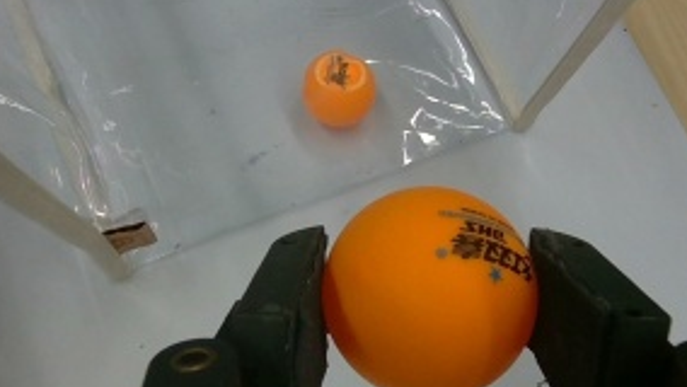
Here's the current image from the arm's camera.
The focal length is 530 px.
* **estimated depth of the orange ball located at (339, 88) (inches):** 11
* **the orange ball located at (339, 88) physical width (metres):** 0.04
